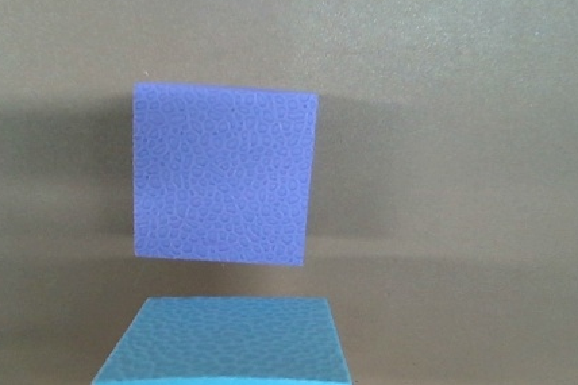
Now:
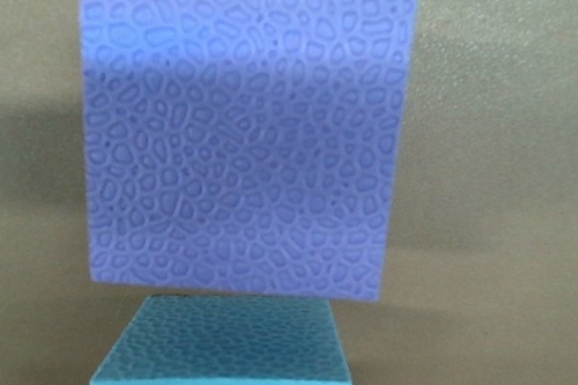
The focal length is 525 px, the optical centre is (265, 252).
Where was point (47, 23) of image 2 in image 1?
[90, 85]
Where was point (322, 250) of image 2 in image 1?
[269, 237]
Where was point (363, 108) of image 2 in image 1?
[290, 158]
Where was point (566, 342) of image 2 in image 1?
[446, 298]
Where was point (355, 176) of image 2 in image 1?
[286, 195]
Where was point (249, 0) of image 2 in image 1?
[226, 101]
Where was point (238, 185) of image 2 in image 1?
[221, 200]
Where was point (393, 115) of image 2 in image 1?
[306, 162]
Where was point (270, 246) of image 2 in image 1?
[240, 234]
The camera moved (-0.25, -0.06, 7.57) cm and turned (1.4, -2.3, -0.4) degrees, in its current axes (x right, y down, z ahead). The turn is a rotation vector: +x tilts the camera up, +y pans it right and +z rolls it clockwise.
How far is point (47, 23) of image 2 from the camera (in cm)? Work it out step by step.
In image 1: (90, 85)
Lens distortion: small
With the camera's turn undone = (90, 85) rotated by (-1.4, 2.3, 0.4) degrees = (115, 100)
Parallax in y = 100 - 23 = 77 px
Pixels from centre = 100 - 252 = -152 px
Depth = (focal length * move down - pixels from centre * move ahead) / parallax = (525 * (-0.06) - (-152) * 7.57) / 77 = (-31.5 - (-1150.64)) / 77 = 1119.14 / 77 = 14.5 cm
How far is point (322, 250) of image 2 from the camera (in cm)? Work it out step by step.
In image 1: (269, 237)
Lens distortion: small
With the camera's turn undone = (269, 237) rotated by (-1.4, 2.3, 0.4) degrees = (290, 250)
Parallax in x = 290 - 322 = -32 px
Pixels from centre = 290 - 265 = 25 px
Depth = (focal length * move right - pixels from centre * move ahead) / parallax = (525 * (-0.25) - 25 * 7.57) / (-32) = (-131.25 - 189.25) / (-32) = -320.5 / (-32) = 10.0 cm
